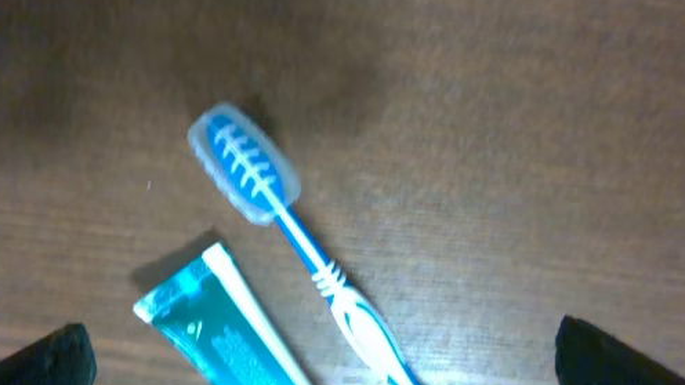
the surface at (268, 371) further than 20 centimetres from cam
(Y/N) N
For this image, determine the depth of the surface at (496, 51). The z-distance from the camera to the surface at (496, 51) is 15.7 centimetres.
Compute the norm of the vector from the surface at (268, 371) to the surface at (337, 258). distance from the surface at (268, 371) to the surface at (337, 258) is roughly 4.4 centimetres
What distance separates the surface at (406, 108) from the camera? The estimated depth of the surface at (406, 108) from the camera is 15.4 centimetres.
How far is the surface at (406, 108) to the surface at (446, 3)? The straight-line distance between the surface at (406, 108) and the surface at (446, 3) is 3.7 centimetres.
